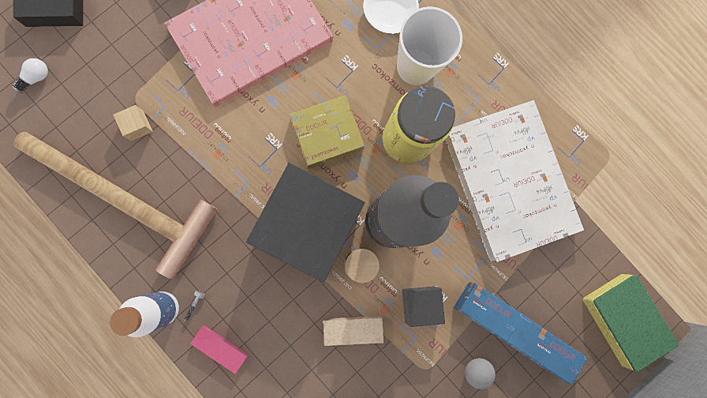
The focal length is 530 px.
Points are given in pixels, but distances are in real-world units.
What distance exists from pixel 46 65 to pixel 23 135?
0.335ft

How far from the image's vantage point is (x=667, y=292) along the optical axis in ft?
4.969

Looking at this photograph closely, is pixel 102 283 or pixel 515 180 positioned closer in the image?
pixel 515 180

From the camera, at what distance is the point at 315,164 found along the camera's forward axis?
728mm

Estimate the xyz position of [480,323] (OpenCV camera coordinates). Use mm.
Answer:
(171, 166, 703)

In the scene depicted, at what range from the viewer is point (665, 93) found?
157.7 cm

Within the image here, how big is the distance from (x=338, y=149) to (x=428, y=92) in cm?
15.9

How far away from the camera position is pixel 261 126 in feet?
2.448

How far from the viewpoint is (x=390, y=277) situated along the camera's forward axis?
736 millimetres

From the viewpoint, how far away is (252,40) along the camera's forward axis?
2.428ft

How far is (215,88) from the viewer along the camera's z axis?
2.393 ft

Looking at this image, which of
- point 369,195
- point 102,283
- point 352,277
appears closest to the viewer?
point 352,277

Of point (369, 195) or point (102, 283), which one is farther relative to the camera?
point (102, 283)

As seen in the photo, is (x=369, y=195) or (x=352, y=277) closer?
(x=352, y=277)

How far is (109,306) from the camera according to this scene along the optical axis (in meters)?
1.408

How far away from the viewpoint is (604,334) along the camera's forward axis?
742 millimetres

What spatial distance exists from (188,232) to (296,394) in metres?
0.263

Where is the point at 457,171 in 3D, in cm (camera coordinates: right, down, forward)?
(15.0, -3.9, 75.7)

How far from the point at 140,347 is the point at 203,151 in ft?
2.905

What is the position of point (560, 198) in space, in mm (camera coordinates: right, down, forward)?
(291, -1, 737)

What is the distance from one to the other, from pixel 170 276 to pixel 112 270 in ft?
0.285

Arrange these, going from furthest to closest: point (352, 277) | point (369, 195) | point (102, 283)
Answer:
point (102, 283) → point (369, 195) → point (352, 277)

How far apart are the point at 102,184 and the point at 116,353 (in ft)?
2.852
